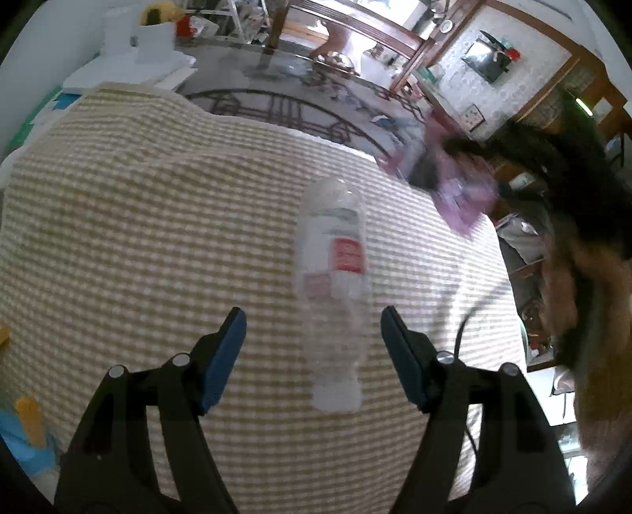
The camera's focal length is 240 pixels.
**Question:** nearer the camera? the surface at (x=231, y=52) or the surface at (x=479, y=103)
**Answer:** Of the surface at (x=231, y=52) and the surface at (x=479, y=103), the one in front from the camera's view is the surface at (x=231, y=52).

**Question:** What's the depth of the surface at (x=502, y=380) in this frame?
**Answer:** The camera is separated from the surface at (x=502, y=380) by 5.6 cm.

**Question:** The surface at (x=125, y=184) is how far from the surface at (x=231, y=52)?
**Answer:** The surface at (x=231, y=52) and the surface at (x=125, y=184) are 40.1 cm apart.

**Question:** Please report the distance between the lens and the surface at (x=492, y=101).
**Answer:** As far as I can tell, the surface at (x=492, y=101) is 184.6 cm from the camera.

